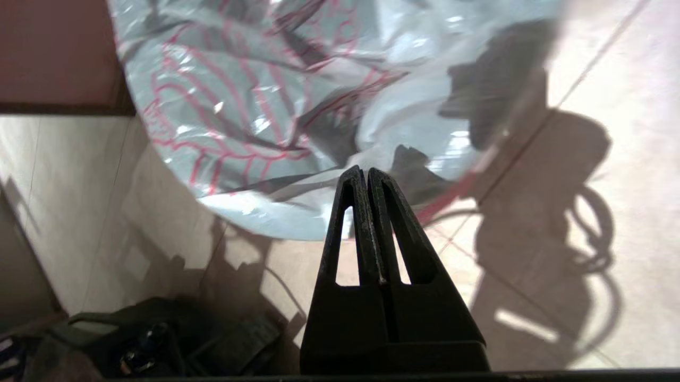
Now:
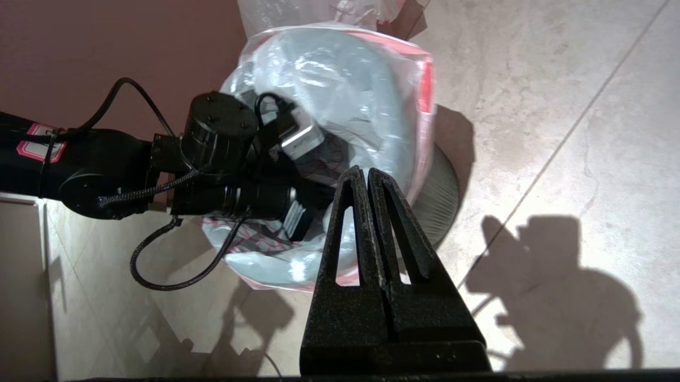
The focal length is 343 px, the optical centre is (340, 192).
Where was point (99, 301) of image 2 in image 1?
[71, 223]
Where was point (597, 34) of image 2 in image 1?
out of view
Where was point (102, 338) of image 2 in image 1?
[88, 259]
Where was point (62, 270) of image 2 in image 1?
[20, 192]
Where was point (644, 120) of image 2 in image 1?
out of view
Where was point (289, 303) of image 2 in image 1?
hidden
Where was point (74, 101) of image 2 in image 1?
out of view
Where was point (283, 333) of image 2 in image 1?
[282, 246]
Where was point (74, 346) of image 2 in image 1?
[61, 268]
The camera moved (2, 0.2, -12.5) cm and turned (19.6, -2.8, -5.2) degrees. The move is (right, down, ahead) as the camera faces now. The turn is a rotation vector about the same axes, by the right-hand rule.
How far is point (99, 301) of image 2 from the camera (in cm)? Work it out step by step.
Match in image 1: (71, 223)
Lens distortion: small
Corrected for the turn = (71, 223) rotated by (-19.6, 2.8, 5.2) degrees = (70, 320)
Parallax in x = 70 − 99 = -29 px
Pixels from centre = 70 − 340 = -270 px
Depth = (focal length × move right − pixels from centre × move ahead) ÷ parallax = (343 × 2 − (-270) × (-12.5)) ÷ (-29) = (686 − 3375) ÷ (-29) = -2689 ÷ (-29) = 92.7 cm
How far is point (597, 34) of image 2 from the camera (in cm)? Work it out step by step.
Match in image 1: out of view, so can't triangulate
Depth by eye ≈ 43.8 cm
